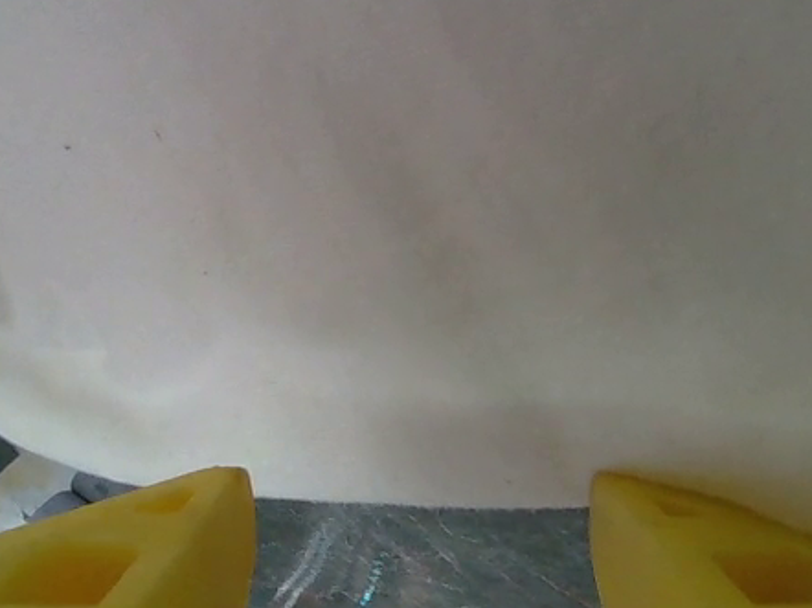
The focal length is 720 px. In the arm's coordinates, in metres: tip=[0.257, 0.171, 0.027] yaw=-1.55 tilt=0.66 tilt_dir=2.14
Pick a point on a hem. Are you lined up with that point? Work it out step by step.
Hem: pixel (417, 491)
Spot straight below the gripper: (476, 430)
Gap right in the picture: about -0.010 m
Gap up in the picture: about -0.030 m
Picture right, in the arm's axes = (cos(yaw), sin(yaw)) = (cos(-1.55), sin(-1.55)) = (0.021, -1.000)
Picture up, in the arm's axes = (-sin(yaw), cos(yaw)) = (1.000, 0.021)
Move = gap right * picture right + gap up * picture up = -0.010 * (0.021, -1.000) + (-0.030) * (1.000, 0.021) = (-0.030, 0.009) m
Target = tip + move = (0.257, 0.171) + (-0.030, 0.009) = (0.227, 0.180) m
Distance to move = sqrt((-0.030)^2 + 0.009^2) = 0.031 m
Lined up (within 0.02 m)? 0.031 >= 0.02, so no
